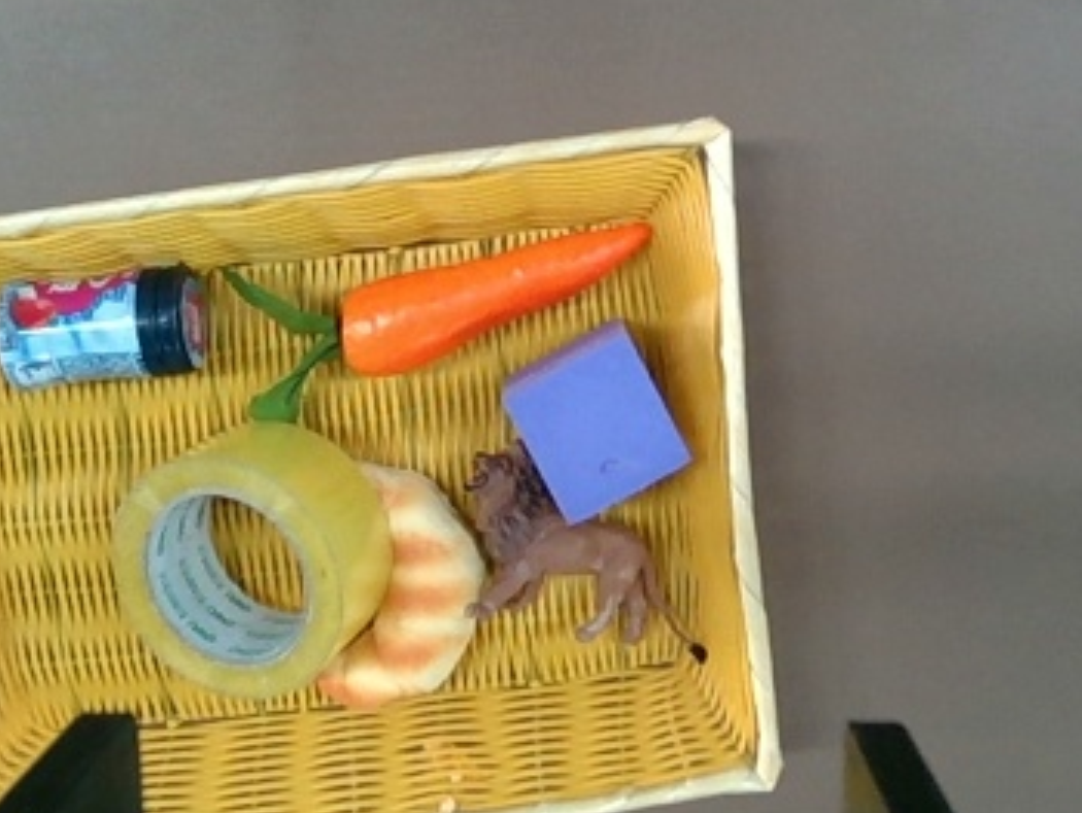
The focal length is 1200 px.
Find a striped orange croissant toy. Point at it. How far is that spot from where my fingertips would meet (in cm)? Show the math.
Where the fingertips would meet: at (503, 749), depth ≈ 16.4 cm
Striped orange croissant toy: at (412, 591), depth ≈ 53.7 cm
Forward = object depth − fingertip depth = 53.7 − 16.4 = 37.3 cm
Right of the fingertips ≈ -6.5 cm
Down from the fingertips ≈ 6.5 cm
Total distance = √(forward² + right² + down²) = √(37.3² + (-6.5)² + 6.5²) = 38.4 cm
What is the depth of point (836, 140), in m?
0.550
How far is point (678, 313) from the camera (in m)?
0.537
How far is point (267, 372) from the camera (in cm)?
55.7
